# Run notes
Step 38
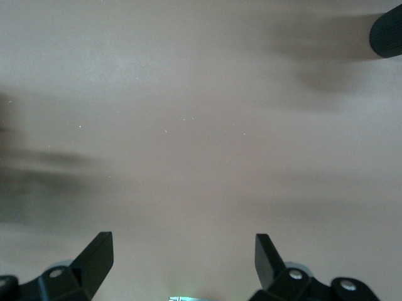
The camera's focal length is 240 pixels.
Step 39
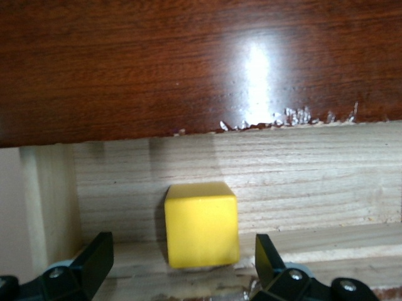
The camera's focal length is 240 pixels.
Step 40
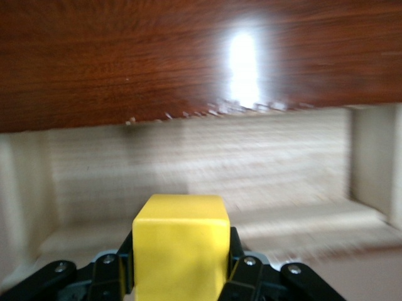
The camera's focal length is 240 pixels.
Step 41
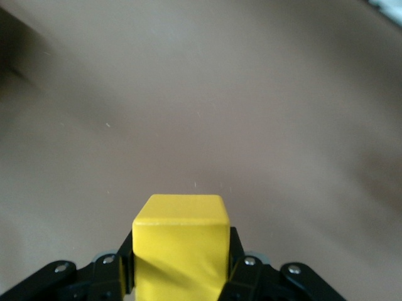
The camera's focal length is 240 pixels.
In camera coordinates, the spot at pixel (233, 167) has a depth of 49.5 cm.
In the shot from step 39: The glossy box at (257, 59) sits 12.4 cm from the camera.
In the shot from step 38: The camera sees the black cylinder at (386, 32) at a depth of 47.1 cm.
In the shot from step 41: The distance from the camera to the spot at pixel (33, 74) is 50.3 cm.
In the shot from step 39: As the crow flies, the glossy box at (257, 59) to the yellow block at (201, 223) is 11.1 cm.
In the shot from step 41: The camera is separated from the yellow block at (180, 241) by 12.5 cm.
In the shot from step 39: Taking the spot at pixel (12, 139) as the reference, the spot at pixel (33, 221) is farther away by 3.1 cm.
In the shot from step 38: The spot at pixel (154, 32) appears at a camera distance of 56.3 cm.
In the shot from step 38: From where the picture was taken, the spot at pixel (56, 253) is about 69.1 cm away.
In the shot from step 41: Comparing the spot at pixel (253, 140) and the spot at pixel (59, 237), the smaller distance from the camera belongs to the spot at pixel (253, 140).
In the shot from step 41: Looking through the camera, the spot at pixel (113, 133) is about 50.9 cm away.
